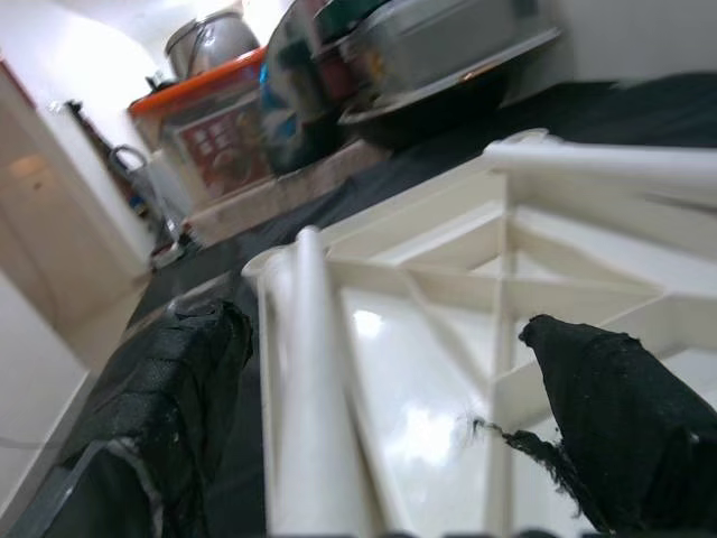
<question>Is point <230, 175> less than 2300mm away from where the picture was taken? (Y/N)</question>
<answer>Y</answer>
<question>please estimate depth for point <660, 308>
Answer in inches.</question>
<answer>9.3</answer>
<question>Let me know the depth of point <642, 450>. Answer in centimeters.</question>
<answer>6.8</answer>
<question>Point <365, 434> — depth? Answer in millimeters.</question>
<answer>237</answer>
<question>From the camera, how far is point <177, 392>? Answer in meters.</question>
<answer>0.071</answer>
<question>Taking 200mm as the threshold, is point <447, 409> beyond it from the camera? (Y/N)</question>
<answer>Y</answer>
